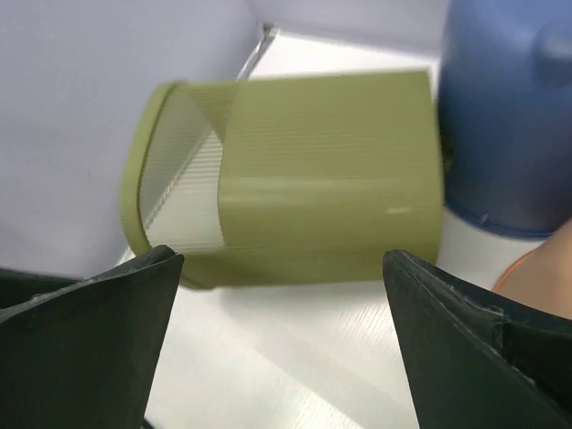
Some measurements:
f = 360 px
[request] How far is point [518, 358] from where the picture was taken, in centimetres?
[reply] around 6.5 cm
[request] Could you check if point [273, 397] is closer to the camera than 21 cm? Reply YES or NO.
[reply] NO
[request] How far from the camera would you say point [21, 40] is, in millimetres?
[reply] around 446 mm
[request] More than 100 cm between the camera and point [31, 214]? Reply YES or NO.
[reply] NO
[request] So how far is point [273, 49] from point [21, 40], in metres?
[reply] around 0.429 m
